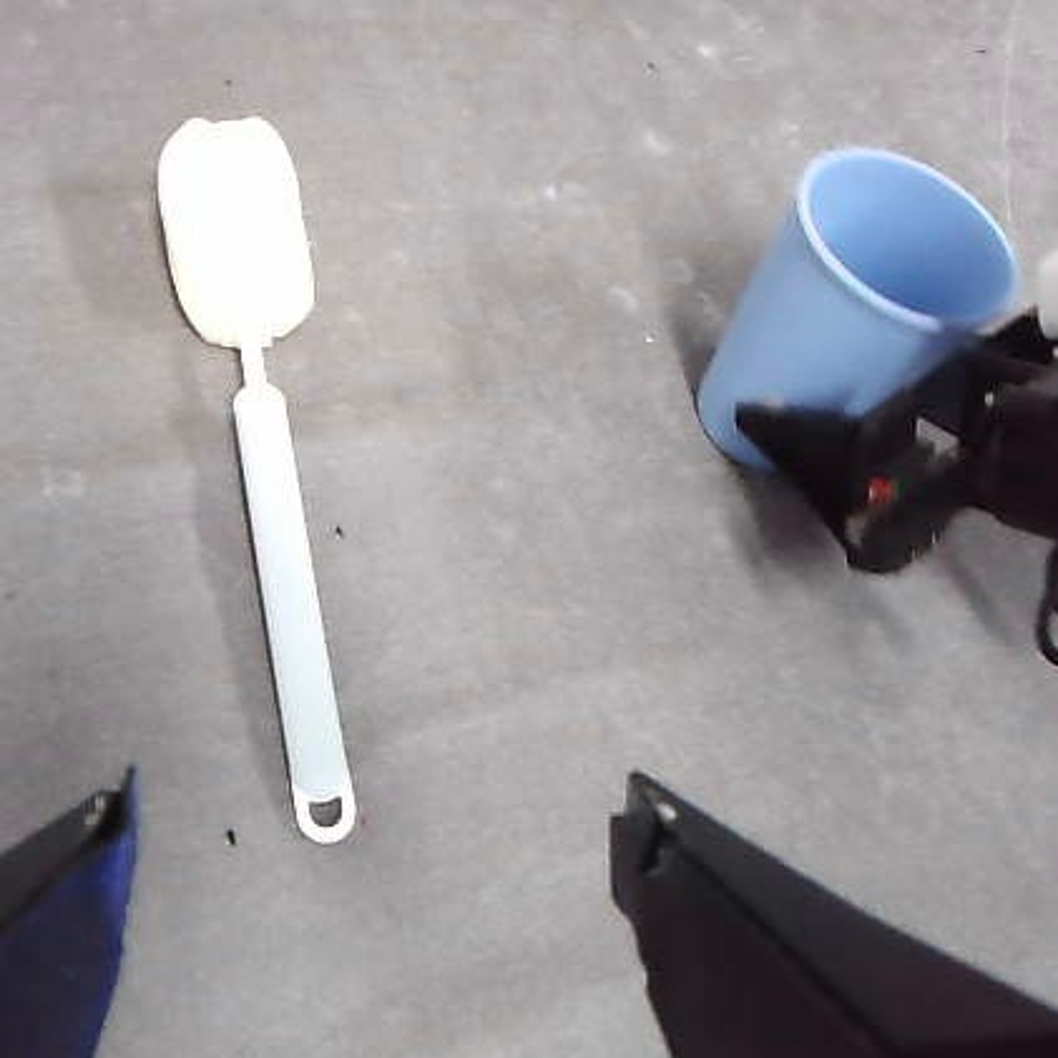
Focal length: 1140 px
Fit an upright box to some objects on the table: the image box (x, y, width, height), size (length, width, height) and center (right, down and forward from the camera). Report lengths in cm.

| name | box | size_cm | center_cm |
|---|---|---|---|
| white spatula | [158, 118, 199, 726] | [26.1, 5.1, 5.8] | [-8.6, -2.8, 39.7] |

